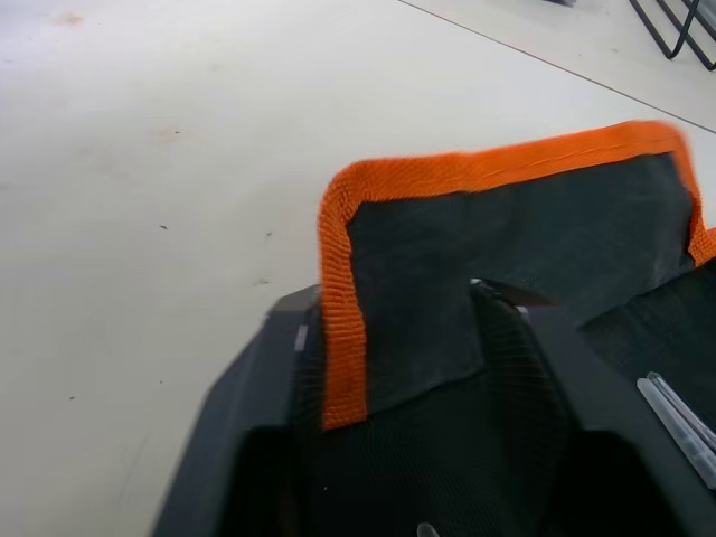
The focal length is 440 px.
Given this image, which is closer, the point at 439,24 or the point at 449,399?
the point at 449,399

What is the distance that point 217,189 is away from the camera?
5.31 inches

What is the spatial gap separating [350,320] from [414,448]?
0.091 feet

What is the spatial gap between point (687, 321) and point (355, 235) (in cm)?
9.5

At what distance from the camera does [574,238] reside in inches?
4.50

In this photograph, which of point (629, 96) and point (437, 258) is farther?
point (629, 96)

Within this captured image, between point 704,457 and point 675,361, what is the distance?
0.098 ft

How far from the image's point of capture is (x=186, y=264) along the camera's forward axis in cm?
11.7

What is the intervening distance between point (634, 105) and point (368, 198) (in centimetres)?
19.8

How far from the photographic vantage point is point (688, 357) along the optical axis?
112mm

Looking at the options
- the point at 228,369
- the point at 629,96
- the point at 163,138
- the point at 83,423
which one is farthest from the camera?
the point at 629,96

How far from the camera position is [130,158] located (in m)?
0.138

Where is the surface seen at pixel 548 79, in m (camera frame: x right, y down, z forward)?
(0.101, -0.098, 0.230)

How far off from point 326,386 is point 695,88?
0.301 meters

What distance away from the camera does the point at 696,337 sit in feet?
0.379

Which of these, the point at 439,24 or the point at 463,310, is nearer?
the point at 463,310

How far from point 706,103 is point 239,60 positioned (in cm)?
25.6

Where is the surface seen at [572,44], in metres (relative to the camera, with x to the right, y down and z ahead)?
(0.134, -0.137, 0.270)

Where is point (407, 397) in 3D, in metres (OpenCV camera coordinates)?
(0.011, 0.028, 0.091)

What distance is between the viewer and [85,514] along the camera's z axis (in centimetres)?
8.0

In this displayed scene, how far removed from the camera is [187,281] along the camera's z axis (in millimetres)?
113

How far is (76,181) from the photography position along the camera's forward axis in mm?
129

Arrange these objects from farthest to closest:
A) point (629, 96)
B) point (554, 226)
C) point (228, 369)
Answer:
point (629, 96), point (554, 226), point (228, 369)
